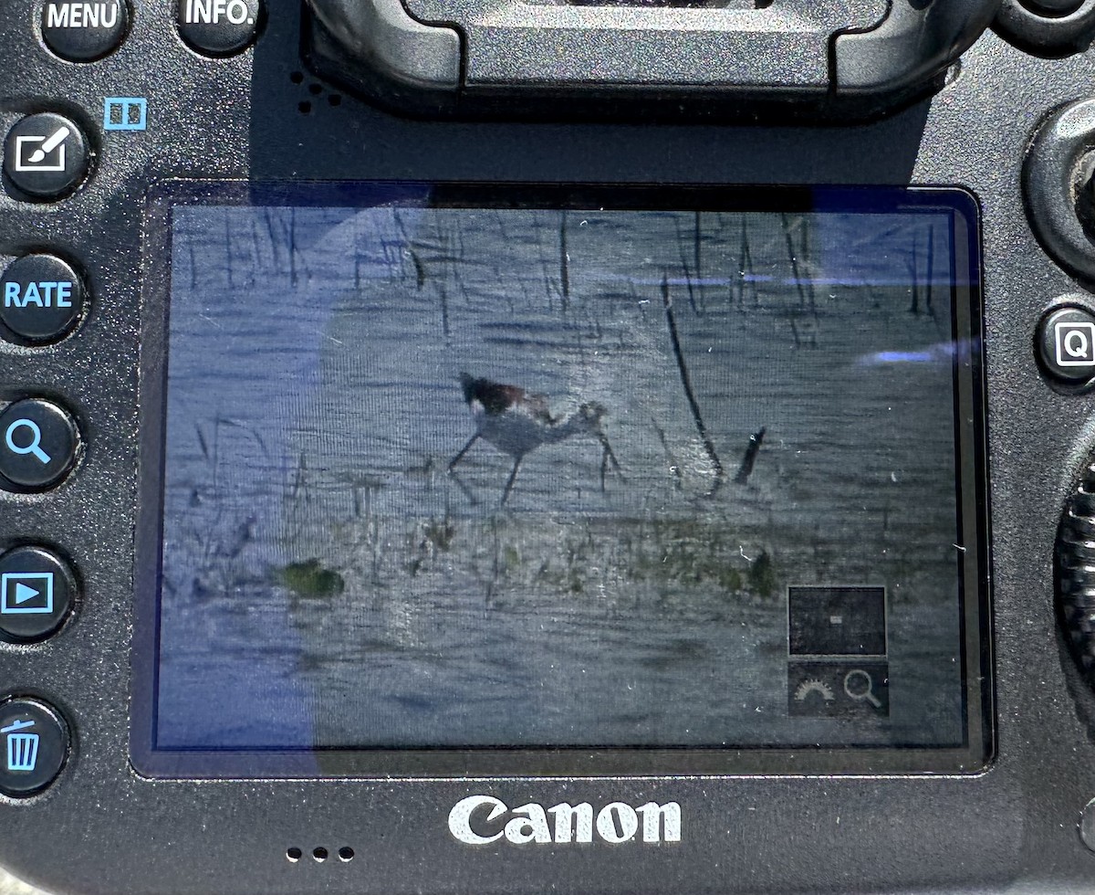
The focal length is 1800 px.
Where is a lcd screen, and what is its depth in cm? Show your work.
Position in the image: (568, 473)
Edges: (154, 487), (975, 473)
Span in pixels = sqrt((975 - 154)^2 + (487 - 473)^2) = 821 px
Real span: about 6.7 cm
Depth = focal length * real span / span in pixels = 1800 * 6.7 / 821 = 14.7 cm
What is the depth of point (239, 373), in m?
0.147
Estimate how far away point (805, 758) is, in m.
0.146
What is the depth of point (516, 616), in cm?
14.6
